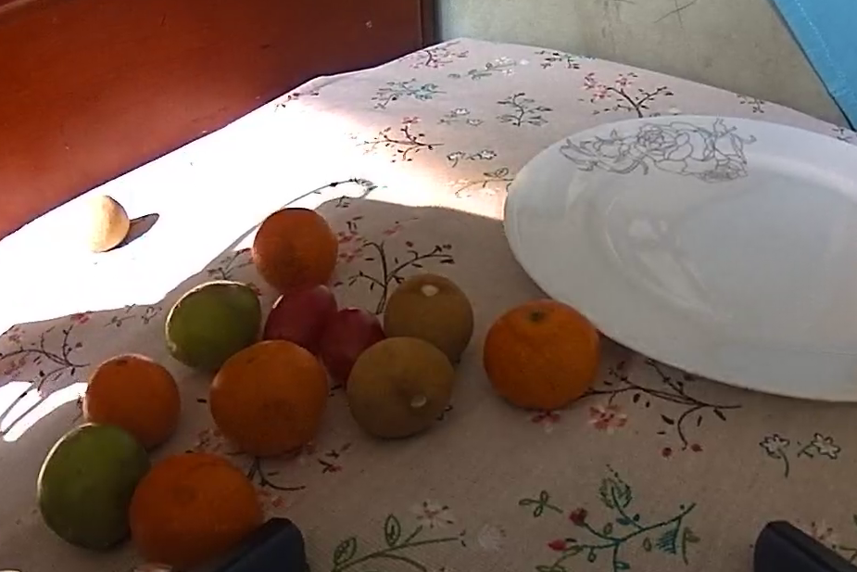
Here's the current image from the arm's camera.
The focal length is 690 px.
Operator: If the white plate near (782, 260) were pushed directly toward the centre of the photo, which way would it move in the image, right or left?
Robot: left
Operator: Seen through the back of a slide of this image, which side holds the white plate near (782, 260), right or left?
Robot: left
